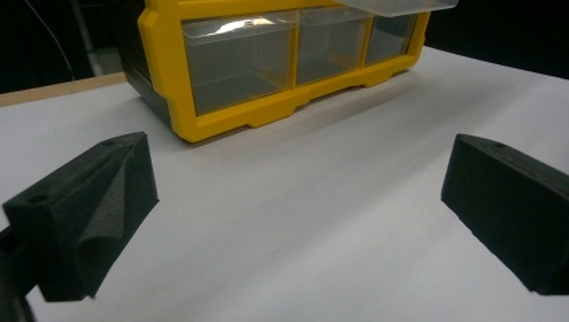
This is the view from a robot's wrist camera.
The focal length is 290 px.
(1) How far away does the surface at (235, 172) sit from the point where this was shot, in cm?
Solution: ~24.9 centimeters.
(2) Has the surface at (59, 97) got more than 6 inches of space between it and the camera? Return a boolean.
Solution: True
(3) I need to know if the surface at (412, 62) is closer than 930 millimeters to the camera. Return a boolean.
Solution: True
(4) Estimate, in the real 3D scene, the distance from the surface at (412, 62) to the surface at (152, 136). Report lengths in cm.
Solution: ~39.3 centimeters.
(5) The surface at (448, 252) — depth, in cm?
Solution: ~19.1 centimeters.
